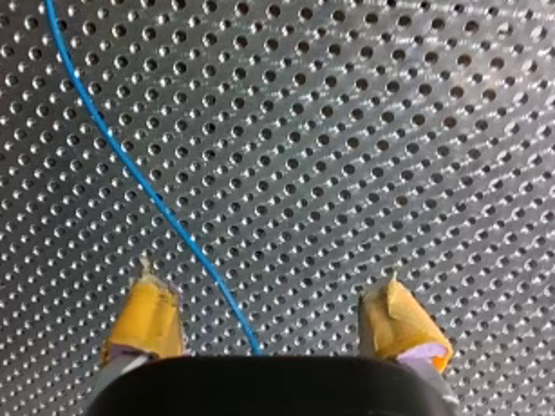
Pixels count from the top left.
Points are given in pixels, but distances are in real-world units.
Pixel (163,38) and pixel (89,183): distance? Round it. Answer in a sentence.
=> I'd say 13 cm.
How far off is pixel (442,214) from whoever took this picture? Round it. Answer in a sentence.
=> I'd estimate 40 cm.
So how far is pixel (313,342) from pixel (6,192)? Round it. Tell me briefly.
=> Roughly 28 cm in a straight line.
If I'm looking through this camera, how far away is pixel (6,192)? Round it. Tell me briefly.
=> Roughly 42 cm from the viewpoint.
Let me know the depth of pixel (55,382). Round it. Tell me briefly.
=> Somewhere near 51 cm.
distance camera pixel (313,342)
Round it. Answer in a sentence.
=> It's roughly 46 cm from the lens.
